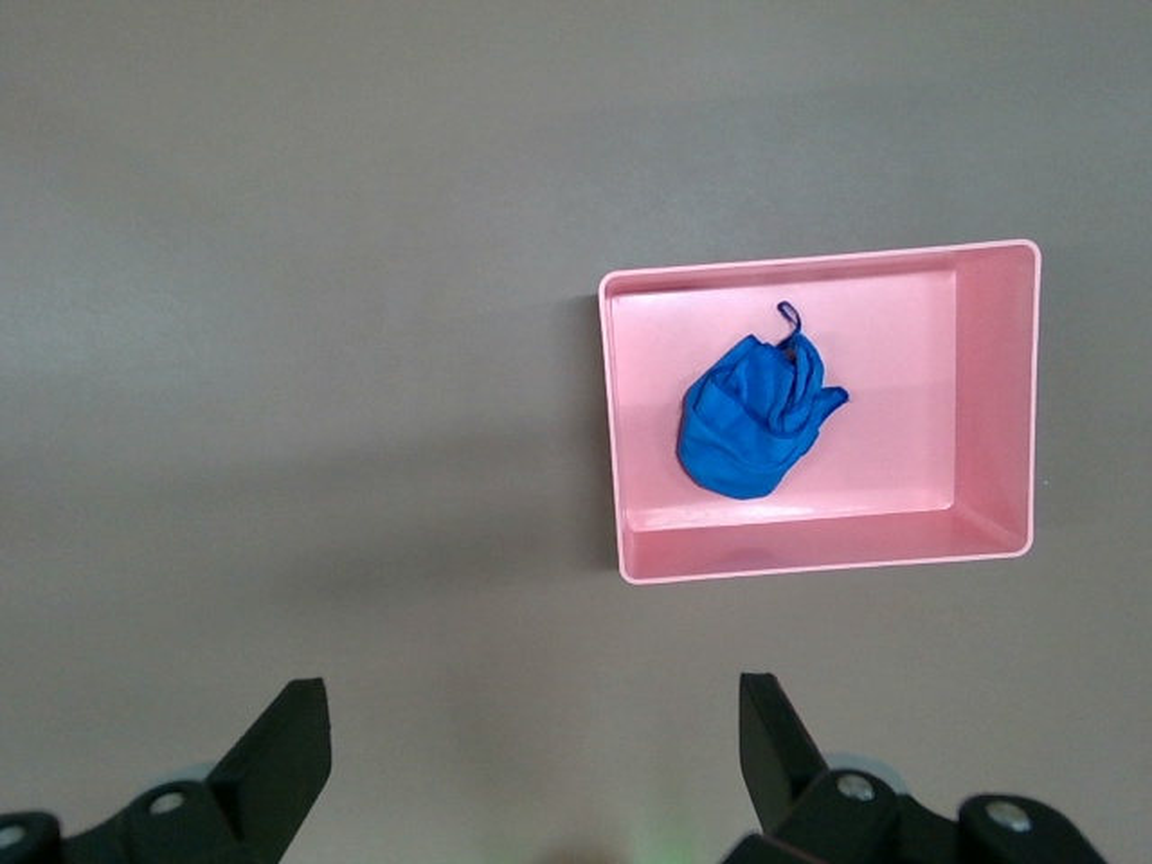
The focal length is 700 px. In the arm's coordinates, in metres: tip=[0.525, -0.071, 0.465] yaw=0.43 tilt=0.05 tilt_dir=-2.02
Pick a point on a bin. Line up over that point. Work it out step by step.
Bin: pixel (614, 432)
Spot straight below the gripper: (585, 422)
Offset right in the picture ≈ 0.025 m
Offset up in the picture ≈ 0.003 m
Picture right, in the arm's axes = (cos(yaw), sin(yaw)) = (cos(0.43), sin(0.43)) = (0.909, 0.417)
Picture up, in the arm's axes = (-sin(yaw), cos(yaw)) = (-0.417, 0.909)
Move = offset right × picture right + offset up × picture up = 0.025 × (0.909, 0.417) + 0.003 × (-0.417, 0.909) = (0.021, 0.013) m
New position = tip + move = (0.525, -0.071) + (0.021, 0.013) = (0.546, -0.058) m
Length of the move = √(0.021² + 0.013²) = 0.025 m
Lined up before moving (within 0.02 m)? 0.025 ≥ 0.02, so no
